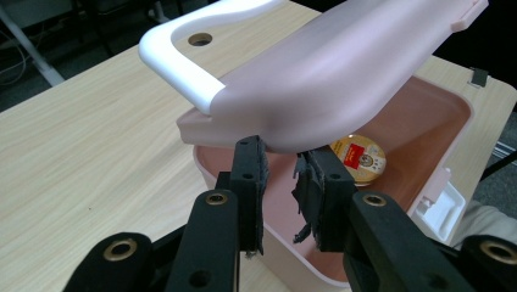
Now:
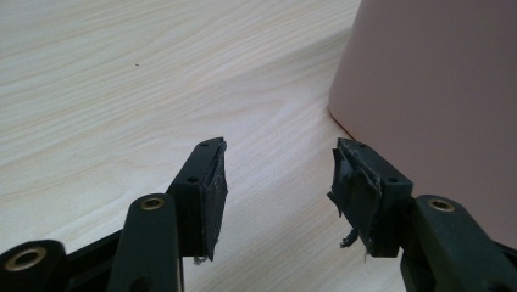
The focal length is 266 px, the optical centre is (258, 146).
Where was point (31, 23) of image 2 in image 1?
[5, 190]
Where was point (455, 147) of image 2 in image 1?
[265, 251]
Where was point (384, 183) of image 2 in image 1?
on the gripper
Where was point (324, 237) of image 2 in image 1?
out of view
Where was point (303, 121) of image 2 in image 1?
hidden
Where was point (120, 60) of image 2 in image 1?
[77, 207]
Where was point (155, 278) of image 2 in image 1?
on the gripper
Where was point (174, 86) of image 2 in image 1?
[118, 221]
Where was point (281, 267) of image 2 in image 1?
out of view
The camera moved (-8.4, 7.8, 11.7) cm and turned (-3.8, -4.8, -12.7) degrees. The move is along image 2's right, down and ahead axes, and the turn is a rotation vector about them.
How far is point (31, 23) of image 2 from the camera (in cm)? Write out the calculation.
In image 1: (5, 190)
Lens distortion: small
Without the rotation = (5, 190) rotated by (3.8, 4.8, 12.7) degrees = (43, 120)
Parallax in y = 120 − 23 = 97 px
Pixels from centre = 120 − 146 = -26 px
Depth = (focal length × move down − pixels from centre × move ahead) ÷ parallax = (266 × 7.8 − (-26) × 11.7) ÷ 97 = (2074.8 − (-304.2)) ÷ 97 = 2379 ÷ 97 = 24.5 cm
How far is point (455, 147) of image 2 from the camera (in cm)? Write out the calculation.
In image 1: (265, 251)
Lens distortion: small
Without the rotation = (265, 251) rotated by (3.8, 4.8, 12.7) degrees = (266, 233)
Parallax in x = 266 − 455 = -189 px
Pixels from centre = 266 − 258 = 8 px
Depth = (focal length × move right − pixels from centre × move ahead) ÷ parallax = (266 × (-8.4) − 8 × 11.7) ÷ (-189) = (-2234.4 − 93.6) ÷ (-189) = -2328 ÷ (-189) = 12.3 cm
